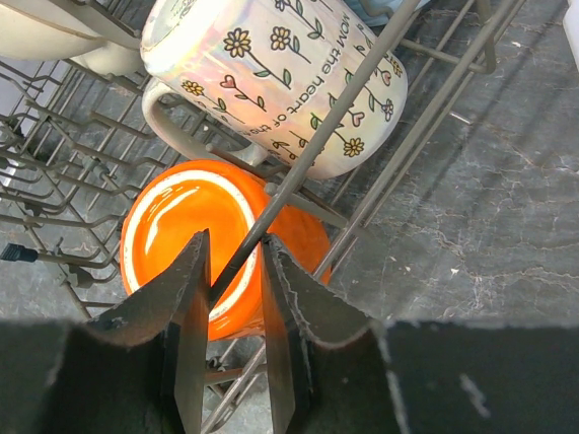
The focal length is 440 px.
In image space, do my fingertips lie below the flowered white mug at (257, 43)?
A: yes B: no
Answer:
A
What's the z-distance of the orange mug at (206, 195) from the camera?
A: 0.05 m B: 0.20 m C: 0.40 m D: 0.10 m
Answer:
B
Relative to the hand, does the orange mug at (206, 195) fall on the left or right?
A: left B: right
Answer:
A
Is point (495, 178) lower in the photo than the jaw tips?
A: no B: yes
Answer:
A
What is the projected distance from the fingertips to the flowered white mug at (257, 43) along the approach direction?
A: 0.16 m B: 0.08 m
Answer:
B
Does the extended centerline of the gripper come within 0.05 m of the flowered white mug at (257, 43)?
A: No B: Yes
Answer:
B
